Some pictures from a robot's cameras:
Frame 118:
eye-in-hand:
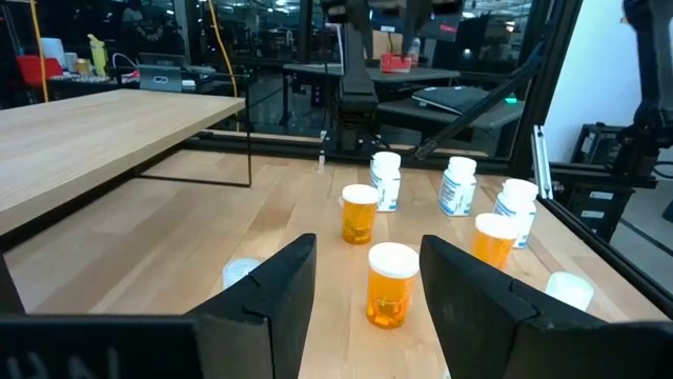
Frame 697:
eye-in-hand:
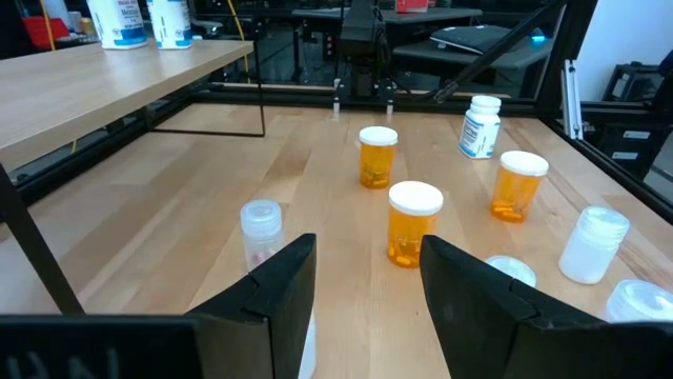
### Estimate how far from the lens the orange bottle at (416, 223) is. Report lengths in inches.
11 inches.

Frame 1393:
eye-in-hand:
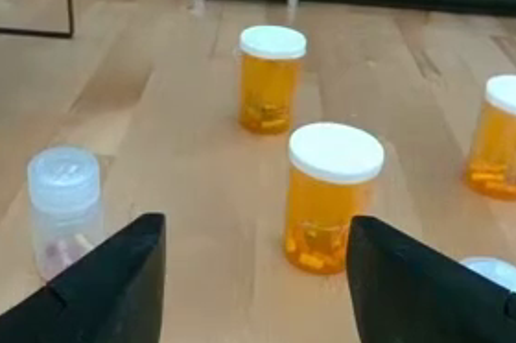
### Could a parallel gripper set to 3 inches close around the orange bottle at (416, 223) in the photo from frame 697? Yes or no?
Yes.

